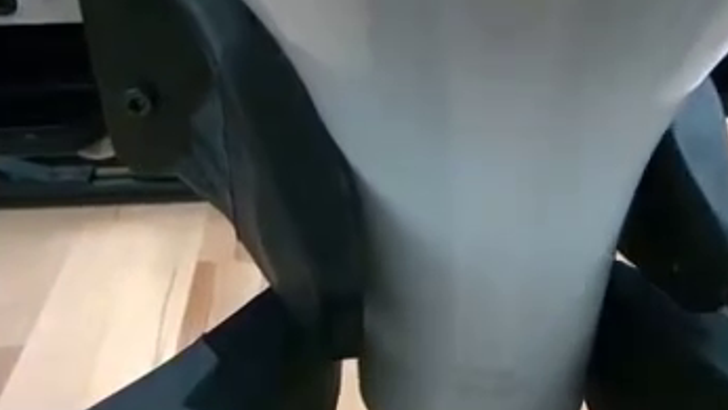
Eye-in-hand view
Q1. Distance of the spot at (x=508, y=308) from camera < 40 millimeters?
A. No
B. Yes
A1. A

Q2. Estimate the true distance between the spot at (x=508, y=308) and the spot at (x=670, y=45).
A. 14 millimeters
B. 22 millimeters
C. 33 millimeters
A2. C

Q3. The spot at (x=344, y=188) nearer to the lens than the spot at (x=226, y=226)?
A. Yes
B. No
A3. A

